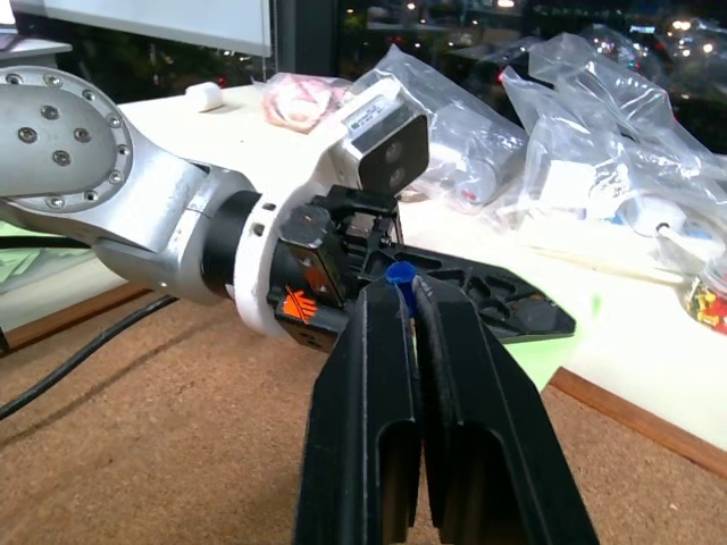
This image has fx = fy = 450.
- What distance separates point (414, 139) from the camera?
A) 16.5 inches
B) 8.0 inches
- B)
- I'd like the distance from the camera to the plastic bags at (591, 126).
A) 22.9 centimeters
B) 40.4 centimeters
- B)
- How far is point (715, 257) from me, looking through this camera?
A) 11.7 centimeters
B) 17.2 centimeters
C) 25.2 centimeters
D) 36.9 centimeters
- D)
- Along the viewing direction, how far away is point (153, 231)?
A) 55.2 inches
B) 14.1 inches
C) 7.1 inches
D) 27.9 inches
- C)
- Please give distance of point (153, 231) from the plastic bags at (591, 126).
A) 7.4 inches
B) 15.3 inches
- B)
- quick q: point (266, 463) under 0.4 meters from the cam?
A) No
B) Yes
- B)
